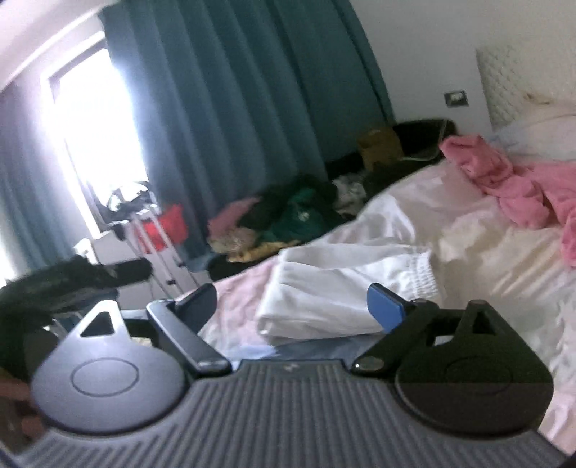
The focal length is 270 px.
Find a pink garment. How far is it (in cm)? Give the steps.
Location: (226, 220)
Edge pixels: (209, 234), (254, 197)
Span in the image = √((254 - 209)² + (234 - 197)²) = 58 px
Actual span ≈ 36.6 cm
Distance = focal length × actual span / span in the image = 270 × 36.6 / 58 = 170.4 cm
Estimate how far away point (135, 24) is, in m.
1.258
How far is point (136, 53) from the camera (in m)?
1.332
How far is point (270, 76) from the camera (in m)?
1.611
